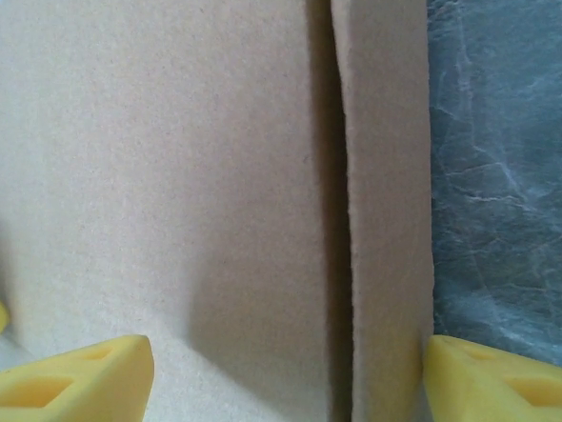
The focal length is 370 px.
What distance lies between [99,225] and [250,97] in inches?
3.30

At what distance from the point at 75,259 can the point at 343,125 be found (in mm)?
128

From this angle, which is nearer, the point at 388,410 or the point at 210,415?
the point at 388,410

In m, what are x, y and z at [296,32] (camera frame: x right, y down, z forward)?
(0.003, -0.035, 0.073)

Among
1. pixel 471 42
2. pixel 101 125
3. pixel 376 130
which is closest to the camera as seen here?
pixel 376 130

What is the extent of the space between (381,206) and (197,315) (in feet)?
0.200

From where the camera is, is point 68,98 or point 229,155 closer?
point 229,155

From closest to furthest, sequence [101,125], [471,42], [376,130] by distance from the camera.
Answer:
[376,130]
[471,42]
[101,125]

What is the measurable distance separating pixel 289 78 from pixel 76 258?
122 mm

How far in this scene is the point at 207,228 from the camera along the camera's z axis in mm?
98

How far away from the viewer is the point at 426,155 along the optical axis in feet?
0.315

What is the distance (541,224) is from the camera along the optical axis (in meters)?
0.098

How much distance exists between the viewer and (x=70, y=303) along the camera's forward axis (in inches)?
6.34

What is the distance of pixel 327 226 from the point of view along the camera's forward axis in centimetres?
7.6

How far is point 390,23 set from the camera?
0.260 ft

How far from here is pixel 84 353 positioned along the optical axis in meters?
0.080

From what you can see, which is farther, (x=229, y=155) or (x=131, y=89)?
(x=131, y=89)

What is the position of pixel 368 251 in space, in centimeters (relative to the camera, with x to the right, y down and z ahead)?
(1.8, 0.8, 7.6)

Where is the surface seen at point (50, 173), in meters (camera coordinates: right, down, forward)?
(-0.095, -0.015, 0.154)

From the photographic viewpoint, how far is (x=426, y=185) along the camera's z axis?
9.6 cm

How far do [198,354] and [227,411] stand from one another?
1.8cm

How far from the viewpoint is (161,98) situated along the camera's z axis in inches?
4.03

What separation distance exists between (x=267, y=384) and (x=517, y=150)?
90 mm
